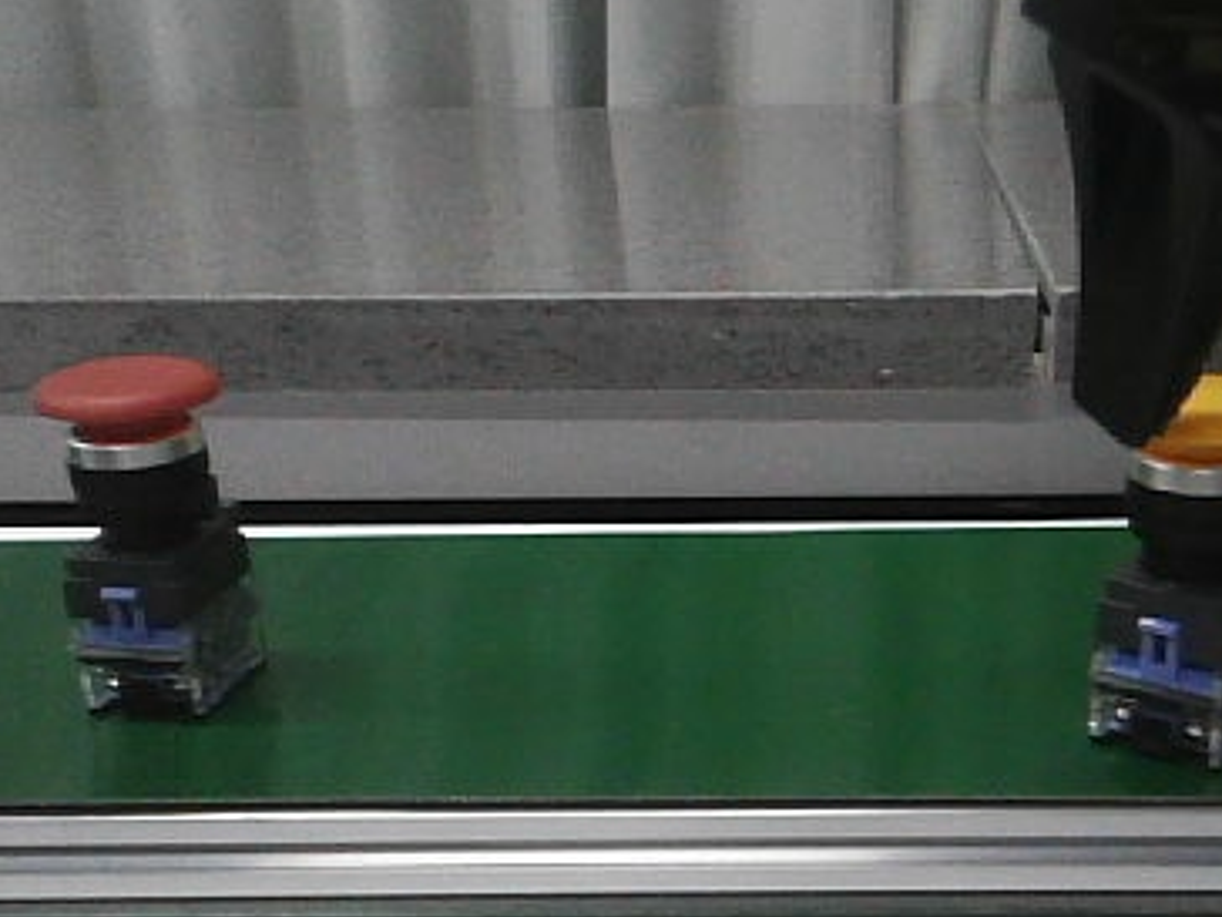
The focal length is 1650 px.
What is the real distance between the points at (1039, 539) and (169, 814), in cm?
23.7
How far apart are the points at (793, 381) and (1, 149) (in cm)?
91.6
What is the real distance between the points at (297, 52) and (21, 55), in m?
0.204
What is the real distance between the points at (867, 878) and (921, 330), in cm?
34.1
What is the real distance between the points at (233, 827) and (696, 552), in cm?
16.0
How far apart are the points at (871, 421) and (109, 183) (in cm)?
96.7
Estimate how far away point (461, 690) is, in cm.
38.4
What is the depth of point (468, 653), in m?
0.404
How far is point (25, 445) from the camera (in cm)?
69.6
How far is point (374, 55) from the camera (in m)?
1.245
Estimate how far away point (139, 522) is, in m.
0.371
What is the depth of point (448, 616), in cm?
42.6
